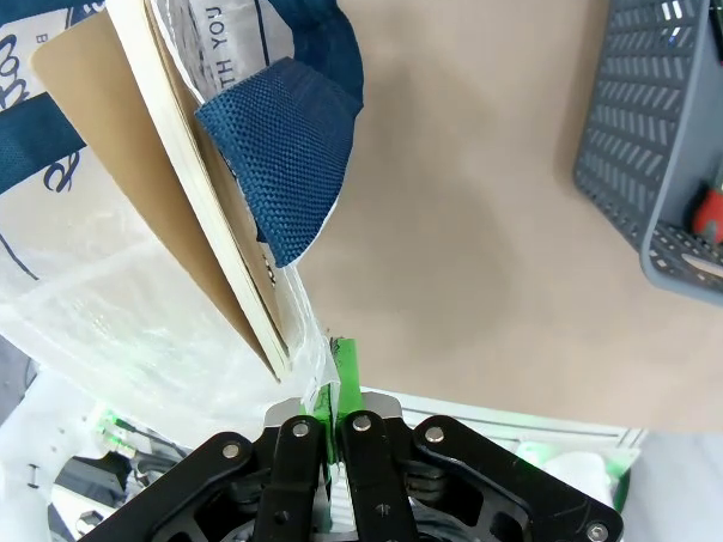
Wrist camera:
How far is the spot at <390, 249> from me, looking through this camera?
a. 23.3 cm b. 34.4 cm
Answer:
b.
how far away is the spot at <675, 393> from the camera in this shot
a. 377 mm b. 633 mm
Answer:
a.
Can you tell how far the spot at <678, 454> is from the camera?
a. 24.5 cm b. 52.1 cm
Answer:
b.
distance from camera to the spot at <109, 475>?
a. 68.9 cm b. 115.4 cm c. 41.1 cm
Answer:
a.
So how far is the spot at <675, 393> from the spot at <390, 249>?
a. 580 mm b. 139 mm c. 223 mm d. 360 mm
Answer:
d.
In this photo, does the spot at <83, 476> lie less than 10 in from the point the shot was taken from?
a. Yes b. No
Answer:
b.
